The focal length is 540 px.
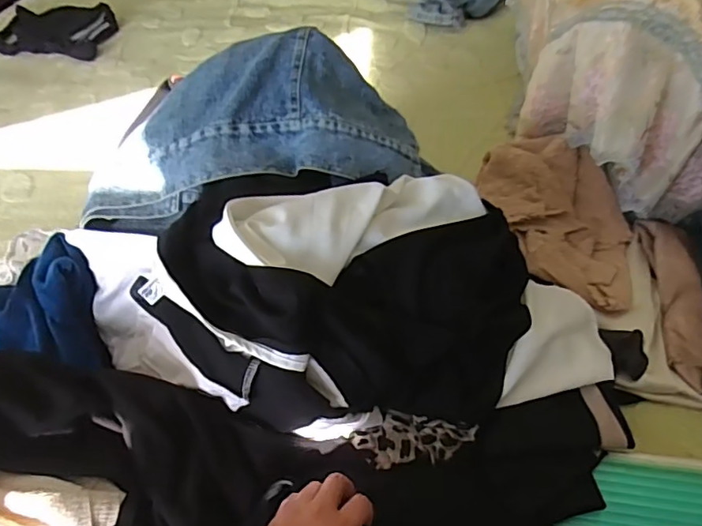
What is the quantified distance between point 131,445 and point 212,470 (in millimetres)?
69

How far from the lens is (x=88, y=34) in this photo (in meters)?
1.445

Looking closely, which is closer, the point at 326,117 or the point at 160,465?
the point at 160,465

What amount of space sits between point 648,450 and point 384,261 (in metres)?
0.383

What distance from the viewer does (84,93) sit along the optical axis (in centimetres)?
133.7

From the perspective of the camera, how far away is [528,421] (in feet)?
1.756

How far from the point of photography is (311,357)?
0.476 meters

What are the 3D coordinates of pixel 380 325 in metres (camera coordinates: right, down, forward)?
(0.027, 0.057, 0.475)

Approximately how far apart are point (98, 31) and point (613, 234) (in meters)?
1.373

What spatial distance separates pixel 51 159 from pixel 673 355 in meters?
1.214

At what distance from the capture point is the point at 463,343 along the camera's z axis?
0.503 metres

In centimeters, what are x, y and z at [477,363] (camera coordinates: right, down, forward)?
(12.5, 10.0, 51.6)

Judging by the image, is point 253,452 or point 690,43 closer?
point 253,452

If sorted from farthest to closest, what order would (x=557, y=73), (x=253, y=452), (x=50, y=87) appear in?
(x=50, y=87) > (x=557, y=73) > (x=253, y=452)

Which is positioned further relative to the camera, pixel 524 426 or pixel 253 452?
pixel 524 426

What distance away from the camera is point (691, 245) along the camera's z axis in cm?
72.2

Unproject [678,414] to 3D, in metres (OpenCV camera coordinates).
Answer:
(0.376, 0.174, 0.585)

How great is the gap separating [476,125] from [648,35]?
0.485 meters

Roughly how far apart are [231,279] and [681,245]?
0.611m

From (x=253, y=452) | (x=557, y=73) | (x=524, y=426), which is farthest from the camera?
(x=557, y=73)

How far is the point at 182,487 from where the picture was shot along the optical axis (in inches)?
17.40

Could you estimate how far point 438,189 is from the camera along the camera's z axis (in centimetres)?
56.0

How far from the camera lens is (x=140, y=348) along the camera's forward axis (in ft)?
1.824
